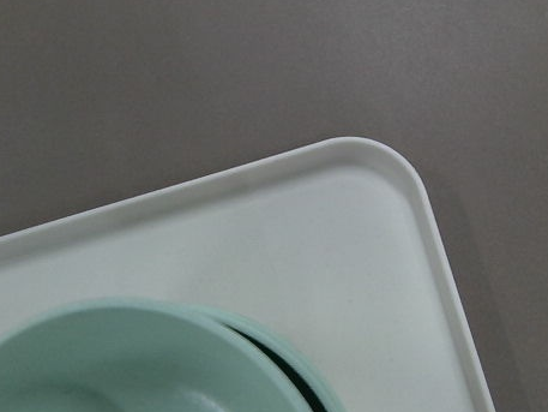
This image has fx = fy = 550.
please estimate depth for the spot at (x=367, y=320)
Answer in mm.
About 238 mm
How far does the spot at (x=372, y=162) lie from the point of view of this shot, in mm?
About 244 mm
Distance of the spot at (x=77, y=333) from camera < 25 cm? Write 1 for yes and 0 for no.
1
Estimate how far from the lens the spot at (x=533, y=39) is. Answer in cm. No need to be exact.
About 25 cm
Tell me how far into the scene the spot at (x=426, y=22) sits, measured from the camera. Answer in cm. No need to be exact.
About 26 cm
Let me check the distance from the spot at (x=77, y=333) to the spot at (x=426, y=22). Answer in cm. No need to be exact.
About 20 cm
